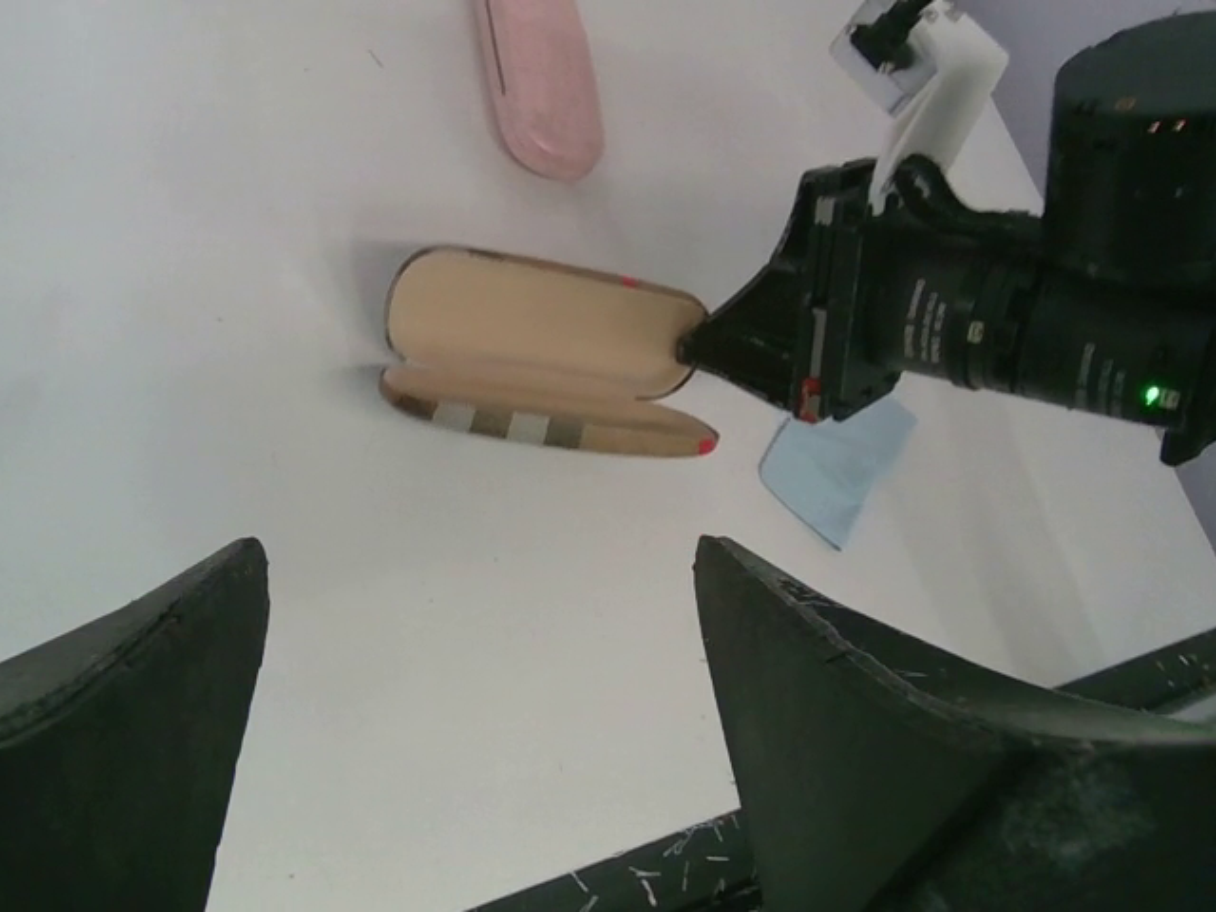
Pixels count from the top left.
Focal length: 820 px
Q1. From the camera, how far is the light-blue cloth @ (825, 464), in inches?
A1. 19.1 in

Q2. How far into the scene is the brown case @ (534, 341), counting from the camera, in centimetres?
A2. 37.0 cm

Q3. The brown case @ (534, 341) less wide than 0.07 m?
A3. no

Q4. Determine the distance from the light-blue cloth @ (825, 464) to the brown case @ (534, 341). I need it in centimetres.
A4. 21.9 cm

